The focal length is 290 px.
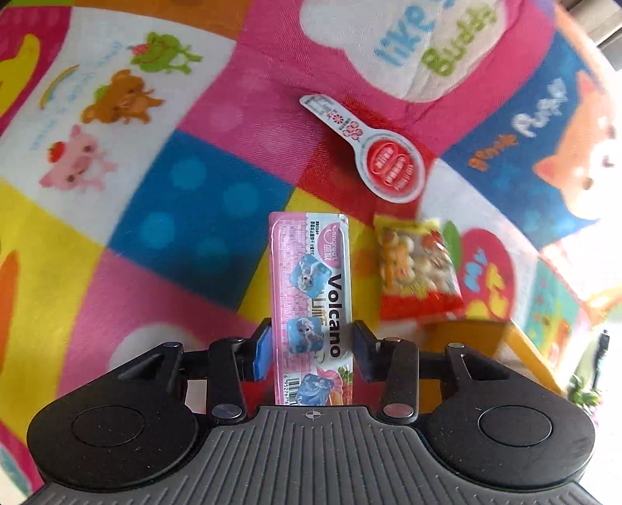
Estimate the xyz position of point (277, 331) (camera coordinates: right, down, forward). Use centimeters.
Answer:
(-1.6, 3.5, 13.0)

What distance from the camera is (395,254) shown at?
20.5 cm

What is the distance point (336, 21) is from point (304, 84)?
0.202 ft

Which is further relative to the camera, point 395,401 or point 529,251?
point 529,251

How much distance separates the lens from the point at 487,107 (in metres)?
0.18

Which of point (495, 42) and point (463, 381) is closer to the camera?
point (463, 381)

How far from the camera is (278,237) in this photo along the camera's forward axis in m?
0.14

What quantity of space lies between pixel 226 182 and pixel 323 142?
0.08 meters

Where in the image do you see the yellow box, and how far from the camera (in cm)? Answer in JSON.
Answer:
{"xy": [486, 342], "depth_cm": 16.3}

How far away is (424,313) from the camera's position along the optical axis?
0.667 feet

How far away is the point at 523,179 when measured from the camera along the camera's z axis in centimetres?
21.9

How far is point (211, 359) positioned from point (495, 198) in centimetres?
29.5

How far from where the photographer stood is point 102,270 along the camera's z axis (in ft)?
0.51

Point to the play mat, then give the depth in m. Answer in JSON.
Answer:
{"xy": [194, 186], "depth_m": 0.180}

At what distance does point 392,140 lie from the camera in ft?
0.70

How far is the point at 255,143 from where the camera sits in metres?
0.20

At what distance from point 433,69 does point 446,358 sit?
200 millimetres

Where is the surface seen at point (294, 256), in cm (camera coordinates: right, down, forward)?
(-0.8, 0.0, 13.8)
